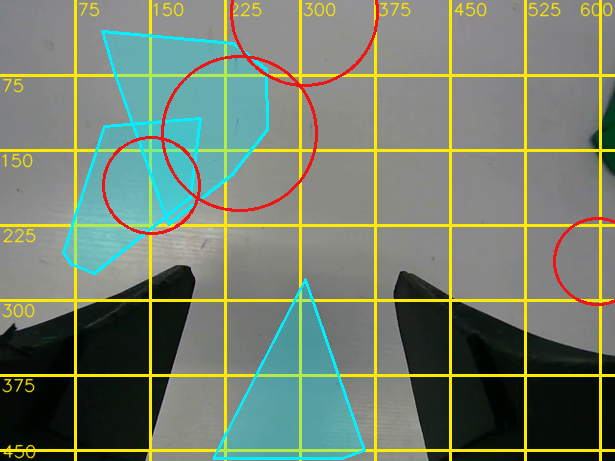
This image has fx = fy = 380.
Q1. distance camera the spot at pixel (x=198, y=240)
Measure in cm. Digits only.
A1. 30.3

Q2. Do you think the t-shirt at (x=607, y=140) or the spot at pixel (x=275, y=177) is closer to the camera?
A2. spot at pixel (x=275, y=177)

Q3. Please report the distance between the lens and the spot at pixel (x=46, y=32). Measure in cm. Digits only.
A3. 28.7

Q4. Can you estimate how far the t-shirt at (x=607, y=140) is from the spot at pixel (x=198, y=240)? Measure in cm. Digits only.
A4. 41.1

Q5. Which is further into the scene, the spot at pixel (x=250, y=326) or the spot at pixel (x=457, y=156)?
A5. spot at pixel (x=457, y=156)

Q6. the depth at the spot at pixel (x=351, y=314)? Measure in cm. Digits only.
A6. 32.7

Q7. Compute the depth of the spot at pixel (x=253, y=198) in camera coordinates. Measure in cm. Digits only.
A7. 31.4

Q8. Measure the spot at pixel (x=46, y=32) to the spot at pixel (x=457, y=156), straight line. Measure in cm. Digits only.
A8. 35.9

